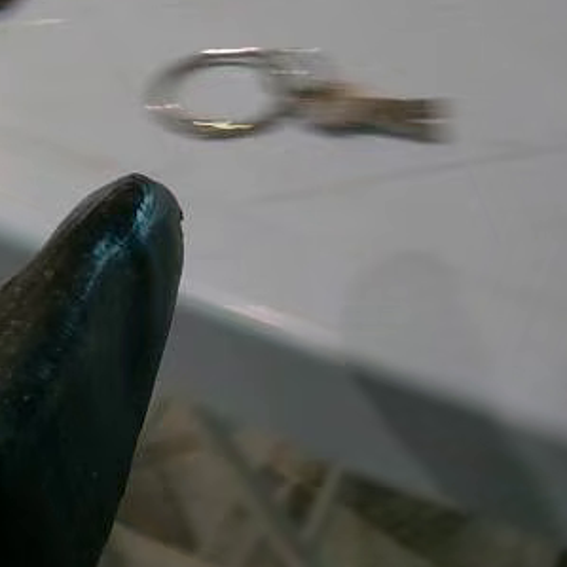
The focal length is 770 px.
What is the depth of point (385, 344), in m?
0.159
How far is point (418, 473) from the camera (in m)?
0.171
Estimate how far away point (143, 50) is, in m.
0.246
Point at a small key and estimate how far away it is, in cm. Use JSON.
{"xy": [330, 105], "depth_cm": 22.1}
